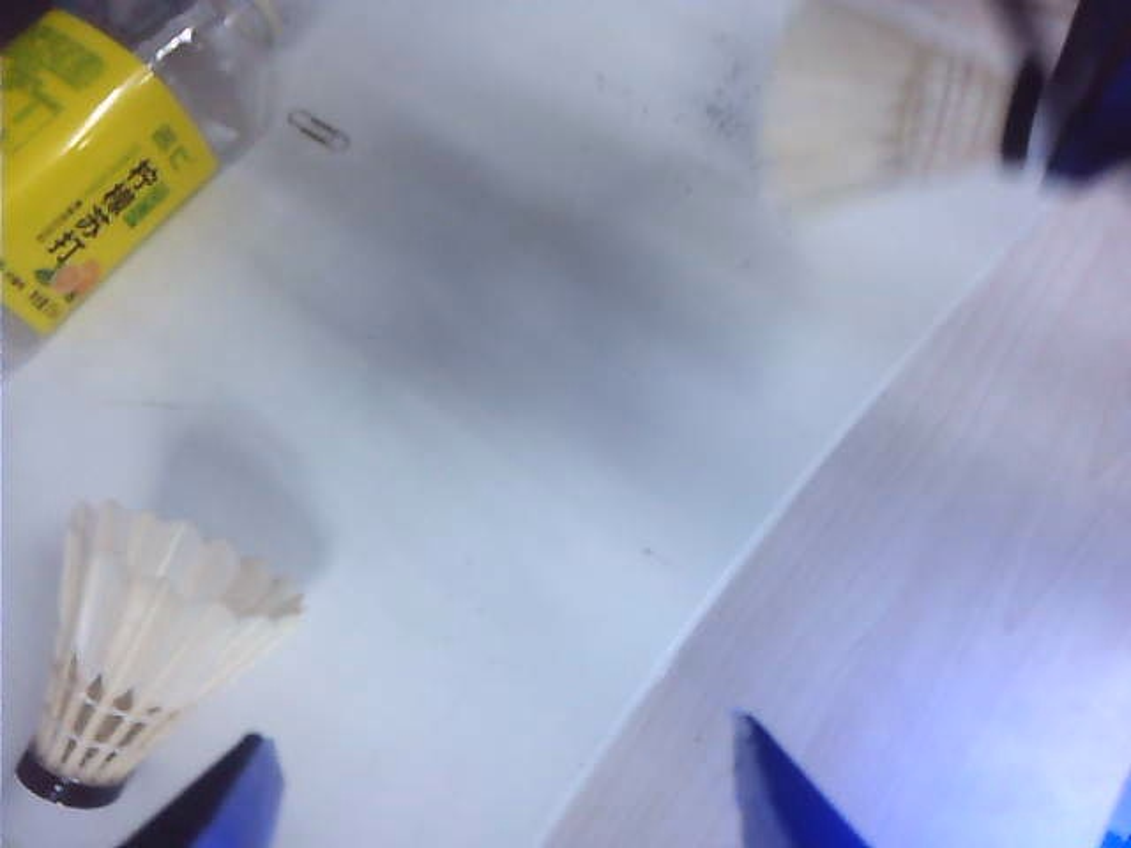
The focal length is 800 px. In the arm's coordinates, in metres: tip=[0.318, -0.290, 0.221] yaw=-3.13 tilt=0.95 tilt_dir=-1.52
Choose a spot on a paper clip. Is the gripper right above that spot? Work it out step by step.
Paper clip: at (301, 119)
Going straight down, the gripper lands at: (564, 785)
Error right in the image ≈ -0.109 m
Error up in the image ≈ 0.234 m
Image right, in the arm's axes = (cos(yaw), sin(yaw)) = (cos(-3.13), sin(-3.13)) = (-1.000, -0.012)
Image up, in the arm's axes = (-sin(yaw), cos(yaw)) = (0.012, -1.000)
Move = error right * image right + error up * image up = -0.109 * (-1.000, -0.012) + 0.234 * (0.012, -1.000) = (0.112, -0.233) m
Target = tip + move = (0.318, -0.290) + (0.112, -0.233) = (0.430, -0.523) m
Length of the move = sqrt(0.112^2 + (-0.233)^2) = 0.259 m
Lined up (within 0.02 m)? 0.259 >= 0.02, so no
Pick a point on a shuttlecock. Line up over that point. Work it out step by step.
Shuttlecock: at (873, 106)
Going straight down, the gripper lands at: (564, 785)
Error right in the image ≈ 0.084 m
Error up in the image ≈ 0.173 m
Image right, in the arm's axes = (cos(yaw), sin(yaw)) = (cos(-3.13), sin(-3.13)) = (-1.000, -0.012)
Image up, in the arm's axes = (-sin(yaw), cos(yaw)) = (0.012, -1.000)
Move = error right * image right + error up * image up = 0.084 * (-1.000, -0.012) + 0.173 * (0.012, -1.000) = (-0.082, -0.174) m
Target = tip + move = (0.318, -0.290) + (-0.082, -0.174) = (0.236, -0.464) m
Length of the move = sqrt((-0.082)^2 + (-0.174)^2) = 0.192 m
Lined up to begin with (within 0.02 m)? 0.192 >= 0.02, so no
